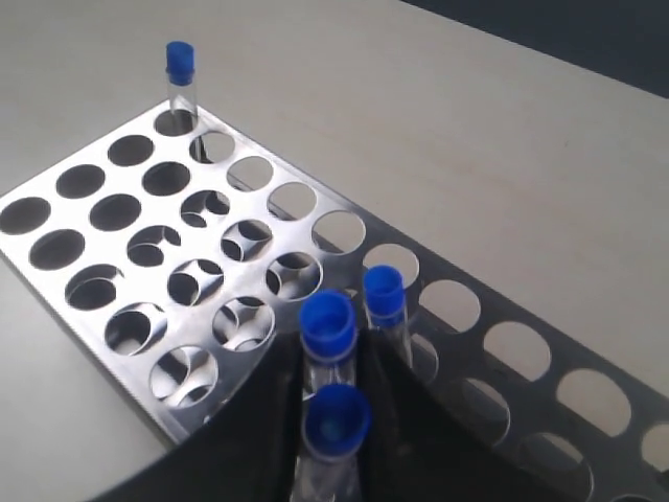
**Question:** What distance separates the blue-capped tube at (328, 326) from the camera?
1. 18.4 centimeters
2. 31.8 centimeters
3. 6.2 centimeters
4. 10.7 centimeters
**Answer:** 4

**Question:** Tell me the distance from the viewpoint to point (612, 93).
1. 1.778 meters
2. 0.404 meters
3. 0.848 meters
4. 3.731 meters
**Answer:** 2

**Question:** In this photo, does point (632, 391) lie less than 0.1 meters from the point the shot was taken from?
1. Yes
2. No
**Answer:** 2

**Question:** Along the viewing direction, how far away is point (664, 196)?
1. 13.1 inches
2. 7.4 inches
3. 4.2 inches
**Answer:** 1

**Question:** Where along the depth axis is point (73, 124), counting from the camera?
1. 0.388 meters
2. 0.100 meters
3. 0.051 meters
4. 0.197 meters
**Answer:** 1

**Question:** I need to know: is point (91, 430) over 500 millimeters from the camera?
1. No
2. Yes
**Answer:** 1

